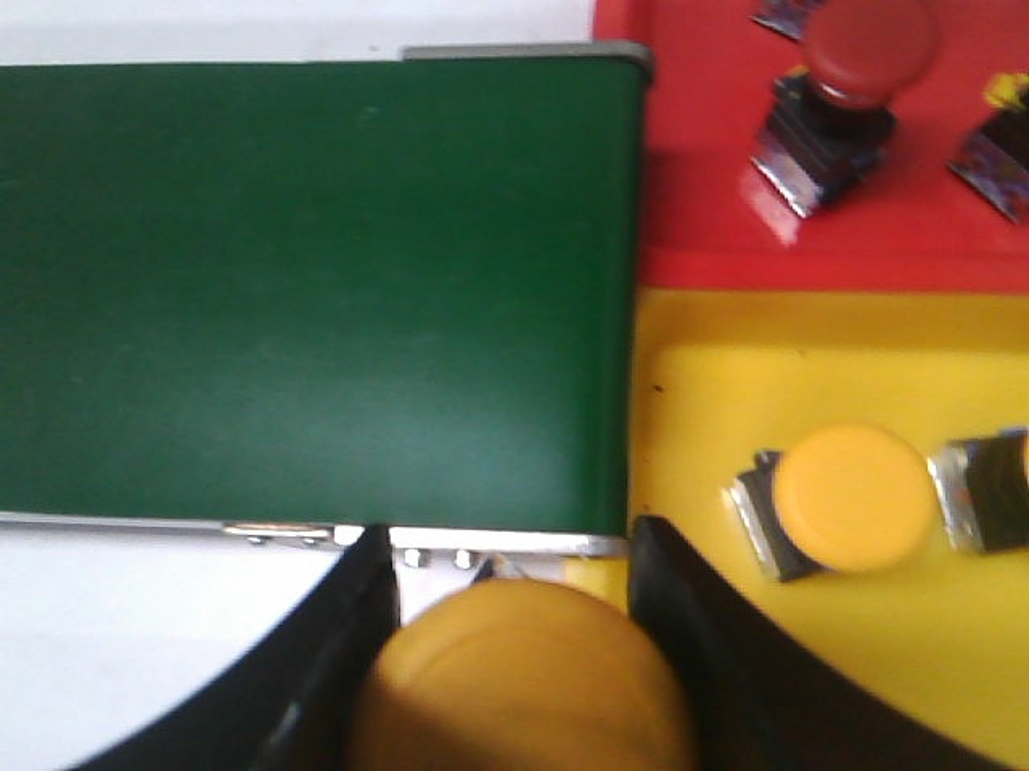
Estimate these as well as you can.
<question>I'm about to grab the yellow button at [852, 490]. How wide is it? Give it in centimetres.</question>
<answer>3.7 centimetres</answer>
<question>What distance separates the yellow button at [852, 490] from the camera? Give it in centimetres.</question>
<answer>The yellow button at [852, 490] sits about 19.4 centimetres away.</answer>
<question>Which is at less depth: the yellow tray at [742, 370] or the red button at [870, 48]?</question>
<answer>The red button is closer.</answer>
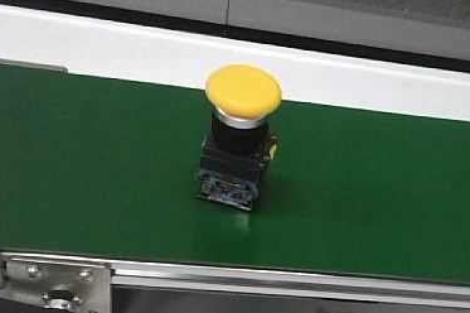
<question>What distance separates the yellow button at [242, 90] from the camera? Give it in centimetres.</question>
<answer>The yellow button at [242, 90] sits about 29.4 centimetres away.</answer>
